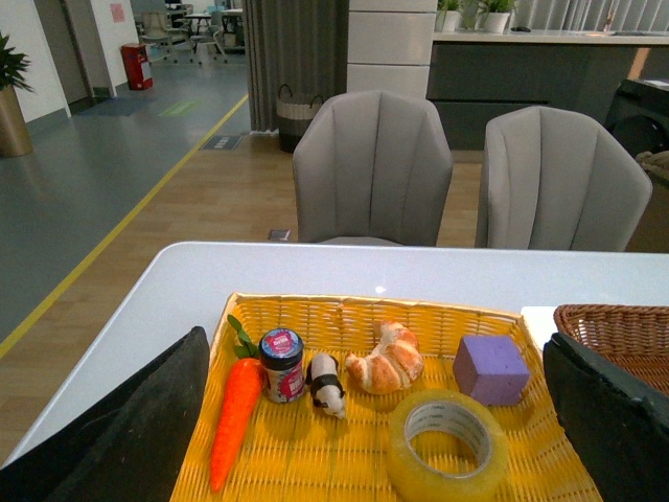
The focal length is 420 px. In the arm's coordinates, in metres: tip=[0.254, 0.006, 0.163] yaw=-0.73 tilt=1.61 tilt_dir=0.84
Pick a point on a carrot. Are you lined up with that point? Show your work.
Carrot: pixel (237, 419)
Where the gripper would land if lowered vertically: below the picture
Error right in the picture ≈ -0.097 m
Error up in the picture ≈ 0.221 m
Picture right, in the arm's axes = (cos(yaw), sin(yaw)) = (cos(-0.73), sin(-0.73)) = (0.745, -0.667)
Picture up, in the arm's axes = (-sin(yaw), cos(yaw)) = (0.667, 0.745)
Move = error right × picture right + error up × picture up = -0.097 × (0.745, -0.667) + 0.221 × (0.667, 0.745) = (0.075, 0.229) m
New position = tip + move = (0.254, 0.006) + (0.075, 0.229) = (0.329, 0.235) m
Length of the move = √(0.075² + 0.229²) = 0.241 m
Lined up (within 0.02 m)? 0.241 ≥ 0.02, so no
